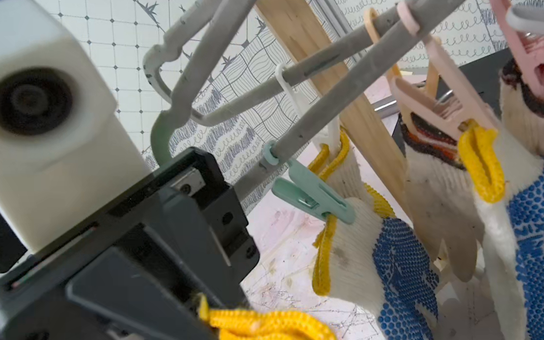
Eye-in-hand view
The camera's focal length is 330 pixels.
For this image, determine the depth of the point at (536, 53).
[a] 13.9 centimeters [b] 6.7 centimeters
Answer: a
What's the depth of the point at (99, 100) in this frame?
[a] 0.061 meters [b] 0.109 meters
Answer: b
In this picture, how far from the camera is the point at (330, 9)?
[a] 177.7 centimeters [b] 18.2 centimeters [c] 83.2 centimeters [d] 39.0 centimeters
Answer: c
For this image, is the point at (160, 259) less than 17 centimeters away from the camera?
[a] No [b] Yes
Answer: b
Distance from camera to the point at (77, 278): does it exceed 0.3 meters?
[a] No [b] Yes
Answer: a
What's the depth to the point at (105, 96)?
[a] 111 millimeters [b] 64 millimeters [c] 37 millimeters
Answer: a
